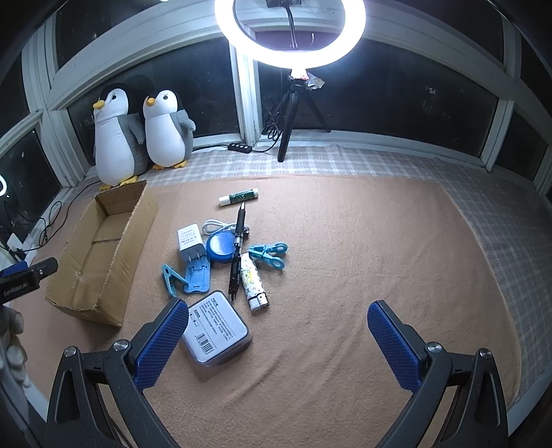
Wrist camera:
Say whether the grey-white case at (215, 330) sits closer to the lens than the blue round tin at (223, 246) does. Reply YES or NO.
YES.
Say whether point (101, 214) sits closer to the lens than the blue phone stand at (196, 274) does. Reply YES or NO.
NO.
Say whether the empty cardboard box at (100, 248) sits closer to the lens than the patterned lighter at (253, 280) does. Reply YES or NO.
NO.
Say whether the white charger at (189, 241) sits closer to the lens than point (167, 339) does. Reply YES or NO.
NO.
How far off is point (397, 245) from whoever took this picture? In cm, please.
29.6 centimeters.
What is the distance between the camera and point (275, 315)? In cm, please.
24.1 centimeters.
